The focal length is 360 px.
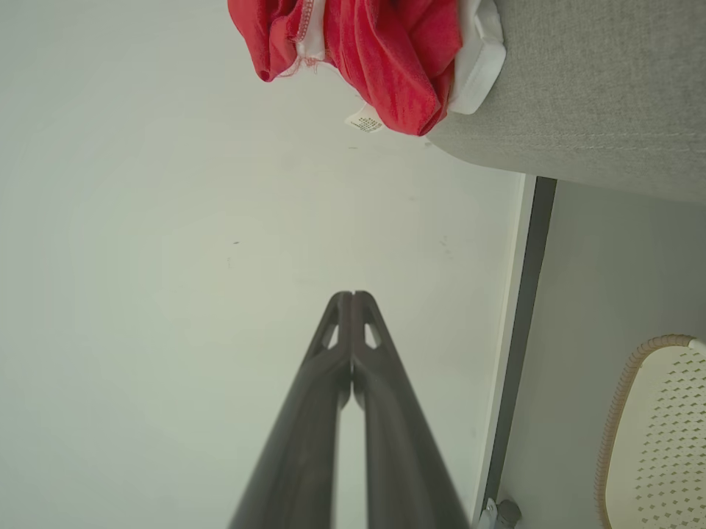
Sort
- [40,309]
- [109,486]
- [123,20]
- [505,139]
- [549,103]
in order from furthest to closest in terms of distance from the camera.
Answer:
1. [109,486]
2. [40,309]
3. [123,20]
4. [505,139]
5. [549,103]

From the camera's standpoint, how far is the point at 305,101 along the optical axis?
1.922 feet

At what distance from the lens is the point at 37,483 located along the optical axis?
794 mm

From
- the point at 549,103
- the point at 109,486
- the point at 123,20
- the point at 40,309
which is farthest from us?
the point at 109,486

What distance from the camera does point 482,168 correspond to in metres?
0.640

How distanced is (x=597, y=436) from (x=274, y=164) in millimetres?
726

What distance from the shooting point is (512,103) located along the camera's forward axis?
0.765ft

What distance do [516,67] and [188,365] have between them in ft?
2.445

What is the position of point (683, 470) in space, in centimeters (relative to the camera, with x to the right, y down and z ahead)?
(43.4, 26.9, 41.1)

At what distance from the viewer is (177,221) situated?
0.630 meters

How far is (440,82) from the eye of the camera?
228mm

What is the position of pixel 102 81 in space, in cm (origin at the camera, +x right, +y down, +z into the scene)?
(-37.7, -27.6, 55.1)

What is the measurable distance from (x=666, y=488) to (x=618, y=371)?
0.173 meters

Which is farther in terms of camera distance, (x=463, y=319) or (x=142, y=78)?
(x=463, y=319)

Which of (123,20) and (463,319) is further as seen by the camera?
(463,319)

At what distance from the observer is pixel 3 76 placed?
53.8cm

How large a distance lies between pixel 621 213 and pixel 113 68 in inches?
31.30

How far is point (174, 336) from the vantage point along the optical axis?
2.298 ft

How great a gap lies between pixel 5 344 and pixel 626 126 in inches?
38.76

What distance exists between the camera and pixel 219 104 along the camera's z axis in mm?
576

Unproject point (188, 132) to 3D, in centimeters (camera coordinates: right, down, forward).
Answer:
(-26.2, -20.9, 58.5)

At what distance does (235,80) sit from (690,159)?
0.582 m

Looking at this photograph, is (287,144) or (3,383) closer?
(287,144)
